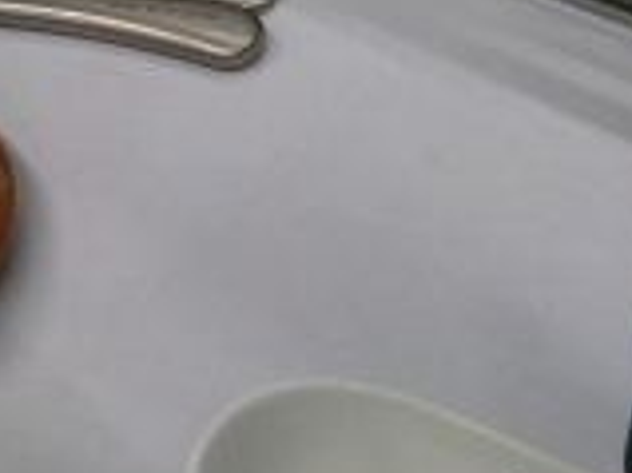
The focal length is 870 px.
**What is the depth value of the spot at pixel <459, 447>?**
approximately 13.1 cm

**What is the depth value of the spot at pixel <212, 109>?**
approximately 19.0 cm

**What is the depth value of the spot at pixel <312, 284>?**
approximately 16.1 cm

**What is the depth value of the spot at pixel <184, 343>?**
approximately 15.2 cm

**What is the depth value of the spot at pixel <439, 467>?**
approximately 12.9 cm

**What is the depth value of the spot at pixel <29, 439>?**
approximately 14.0 cm

